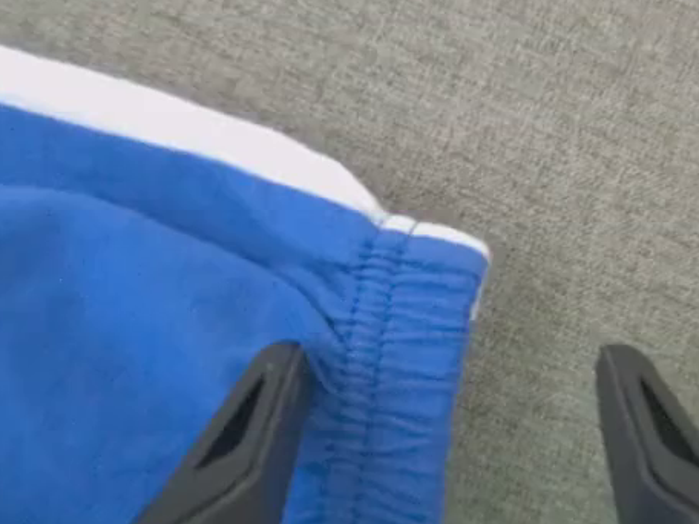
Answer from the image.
[request] Tell me the distance from the camera to the gathered waistband seen at x=390, y=457. I need it in inches. A rough figure will do.
[reply] 4
[request] What's the depth to point x=144, y=340 (inches)? A rough figure will do.
[reply] 5
[request] Could you work out the distance between point x=348, y=343 and point x=679, y=210 (inches)? A rough figure will do.
[reply] 3
[request] Depth of point x=569, y=219 from the viewer (inches)? A rough figure will do.
[reply] 6
[request] Out of point x=305, y=265 and point x=679, y=210, which one is the farther away?
[reply] point x=679, y=210
[request] Measure the straight-line distance from the gathered waistband seen at x=390, y=457 to point x=406, y=22. I need it in inches. A rough figure will do.
[reply] 3
[request] How far off is point x=578, y=129 from whoever took this picture (inches)? A rough figure will do.
[reply] 6
